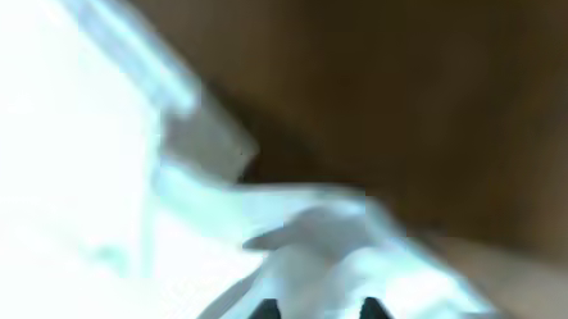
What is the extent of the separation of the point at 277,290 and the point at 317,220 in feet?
0.101

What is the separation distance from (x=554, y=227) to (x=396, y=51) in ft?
0.189

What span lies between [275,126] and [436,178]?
0.171 feet

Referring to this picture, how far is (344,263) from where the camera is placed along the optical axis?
12.6 centimetres

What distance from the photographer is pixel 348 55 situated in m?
0.114

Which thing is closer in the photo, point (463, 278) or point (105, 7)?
point (463, 278)

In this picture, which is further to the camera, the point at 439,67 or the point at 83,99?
the point at 83,99

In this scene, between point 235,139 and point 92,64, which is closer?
point 235,139

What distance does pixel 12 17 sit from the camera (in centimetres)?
19.4

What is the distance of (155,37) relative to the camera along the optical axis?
0.499 ft

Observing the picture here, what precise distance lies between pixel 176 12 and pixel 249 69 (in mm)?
35

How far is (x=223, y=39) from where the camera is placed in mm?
136

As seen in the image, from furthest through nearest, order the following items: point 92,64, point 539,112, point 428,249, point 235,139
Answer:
point 92,64 → point 235,139 → point 428,249 → point 539,112

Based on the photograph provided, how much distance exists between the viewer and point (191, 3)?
5.53 inches

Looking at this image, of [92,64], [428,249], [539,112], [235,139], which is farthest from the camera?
[92,64]

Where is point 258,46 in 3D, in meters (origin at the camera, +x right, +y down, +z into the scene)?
(-0.007, -0.034, 0.129)

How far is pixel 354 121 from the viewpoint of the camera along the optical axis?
0.117m

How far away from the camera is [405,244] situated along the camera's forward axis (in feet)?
0.378

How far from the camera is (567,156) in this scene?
0.291 ft

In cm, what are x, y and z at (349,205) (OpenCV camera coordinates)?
(2.0, 1.4, 12.3)

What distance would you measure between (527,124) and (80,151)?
0.567ft

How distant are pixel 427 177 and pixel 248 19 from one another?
0.233ft

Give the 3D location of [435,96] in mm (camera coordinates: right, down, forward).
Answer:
(38, -16, 102)
